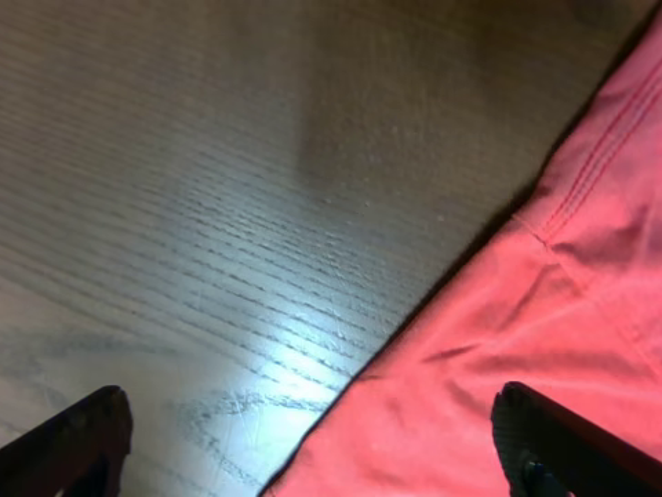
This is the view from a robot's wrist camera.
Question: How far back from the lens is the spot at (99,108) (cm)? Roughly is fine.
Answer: 17

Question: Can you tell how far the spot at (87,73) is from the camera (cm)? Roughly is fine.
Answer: 17

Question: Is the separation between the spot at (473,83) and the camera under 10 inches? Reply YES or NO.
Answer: YES

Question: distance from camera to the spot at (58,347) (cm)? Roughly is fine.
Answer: 21

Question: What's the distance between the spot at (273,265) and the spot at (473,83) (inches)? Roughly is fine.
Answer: 4

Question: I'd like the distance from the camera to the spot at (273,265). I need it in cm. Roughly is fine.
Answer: 19

